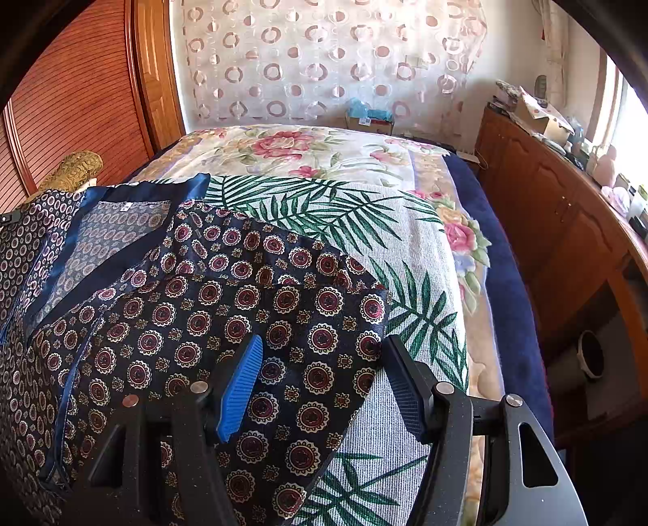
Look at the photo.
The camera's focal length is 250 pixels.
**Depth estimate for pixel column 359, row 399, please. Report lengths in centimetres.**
10.0 centimetres

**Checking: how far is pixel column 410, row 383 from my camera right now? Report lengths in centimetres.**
7.7 centimetres

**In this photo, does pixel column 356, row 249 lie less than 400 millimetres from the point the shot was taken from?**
yes

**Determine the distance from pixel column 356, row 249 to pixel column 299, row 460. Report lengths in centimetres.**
13.2 centimetres

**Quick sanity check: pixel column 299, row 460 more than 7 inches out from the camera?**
no

